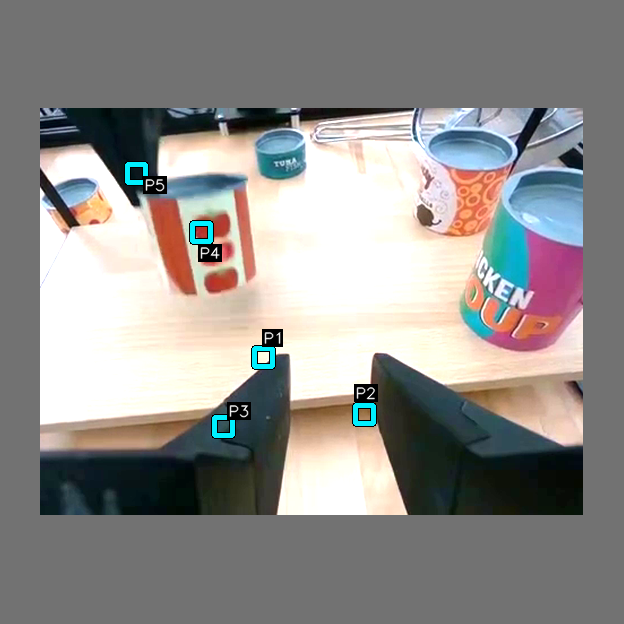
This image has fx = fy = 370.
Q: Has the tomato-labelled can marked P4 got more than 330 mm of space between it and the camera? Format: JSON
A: {"result": false}
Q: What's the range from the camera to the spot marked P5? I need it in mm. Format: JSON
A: {"result_mm": 203}
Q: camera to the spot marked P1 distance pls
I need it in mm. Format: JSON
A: {"result_mm": 236}
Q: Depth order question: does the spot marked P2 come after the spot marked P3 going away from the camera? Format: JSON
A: {"result": true}
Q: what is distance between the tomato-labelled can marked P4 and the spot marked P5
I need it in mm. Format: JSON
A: {"result_mm": 50}
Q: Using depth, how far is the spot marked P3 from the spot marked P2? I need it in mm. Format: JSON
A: {"result_mm": 204}
